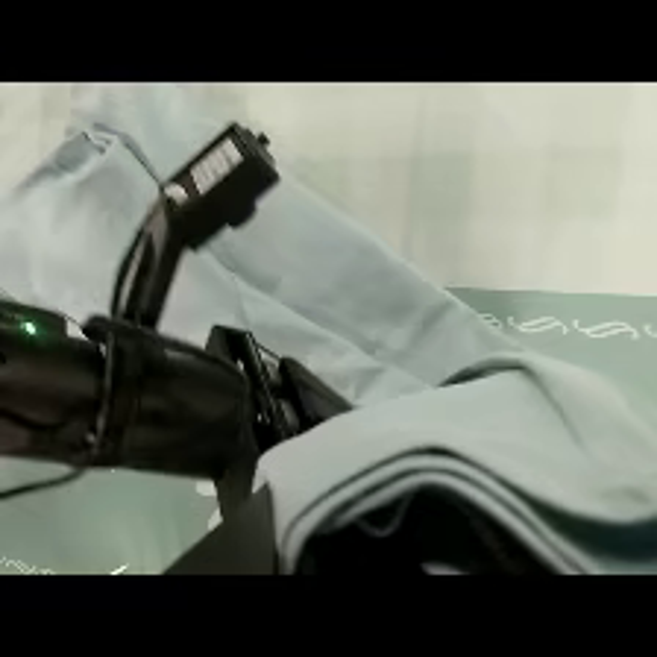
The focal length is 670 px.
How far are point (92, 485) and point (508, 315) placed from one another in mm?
351

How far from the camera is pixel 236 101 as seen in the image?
48.1cm

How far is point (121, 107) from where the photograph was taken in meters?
0.494

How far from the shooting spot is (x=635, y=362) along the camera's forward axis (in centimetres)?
37.7

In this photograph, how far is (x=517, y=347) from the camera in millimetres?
400

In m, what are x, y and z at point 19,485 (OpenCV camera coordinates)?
(-0.230, 0.104, 0.582)

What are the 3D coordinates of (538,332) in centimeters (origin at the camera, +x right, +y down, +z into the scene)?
(15.0, -1.9, 39.9)

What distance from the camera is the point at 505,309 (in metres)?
0.407

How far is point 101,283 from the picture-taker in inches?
19.29

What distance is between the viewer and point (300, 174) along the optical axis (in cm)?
45.8

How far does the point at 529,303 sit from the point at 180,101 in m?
0.282

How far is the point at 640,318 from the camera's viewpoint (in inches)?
14.85

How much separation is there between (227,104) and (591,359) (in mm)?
300

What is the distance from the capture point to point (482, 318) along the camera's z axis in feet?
1.335

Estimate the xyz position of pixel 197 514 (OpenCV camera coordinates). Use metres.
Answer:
(-0.065, 0.112, 0.504)
